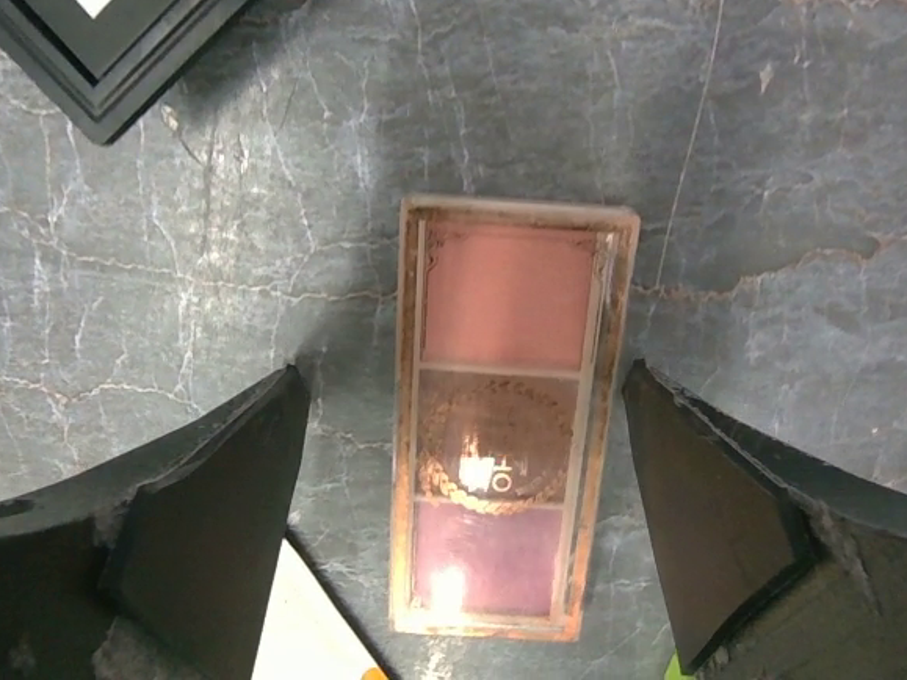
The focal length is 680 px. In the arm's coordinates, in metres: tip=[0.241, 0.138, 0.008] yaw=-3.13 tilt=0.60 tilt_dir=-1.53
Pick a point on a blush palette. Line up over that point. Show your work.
Blush palette: pixel (511, 417)
Spot straight below the gripper: (464, 378)
Error right in the image ≈ 0.011 m
Error up in the image ≈ -0.010 m
Image right, in the arm's axes = (cos(yaw), sin(yaw)) = (cos(-3.13), sin(-3.13)) = (-1.000, -0.012)
Image up, in the arm's axes = (-sin(yaw), cos(yaw)) = (0.012, -1.000)
Move = error right × image right + error up × image up = 0.011 × (-1.000, -0.012) + (-0.010) × (0.012, -1.000) = (-0.011, 0.010) m
Goal = tip + move = (0.241, 0.138) + (-0.011, 0.010) = (0.230, 0.148) m
Distance to move = √((-0.011)² + 0.010²) = 0.015 m
Already lined up (within 0.02 m)? 0.015 < 0.02, so yes
